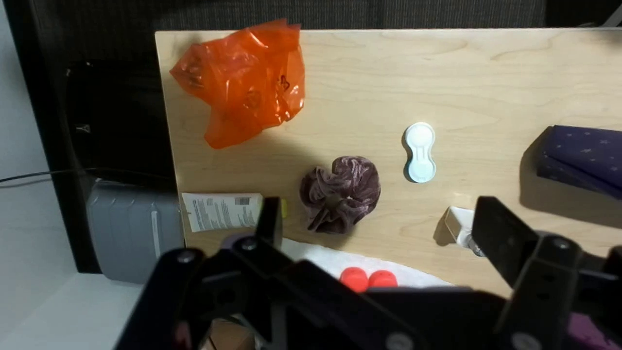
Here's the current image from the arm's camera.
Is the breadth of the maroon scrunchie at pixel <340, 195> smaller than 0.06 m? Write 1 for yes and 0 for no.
0
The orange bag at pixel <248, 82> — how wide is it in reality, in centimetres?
12.0 cm
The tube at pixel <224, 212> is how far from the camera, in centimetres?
41.8 cm
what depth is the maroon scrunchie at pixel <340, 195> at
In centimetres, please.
38.0 cm
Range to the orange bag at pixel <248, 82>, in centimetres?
34.9 cm
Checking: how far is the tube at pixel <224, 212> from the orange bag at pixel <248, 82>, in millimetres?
155 mm
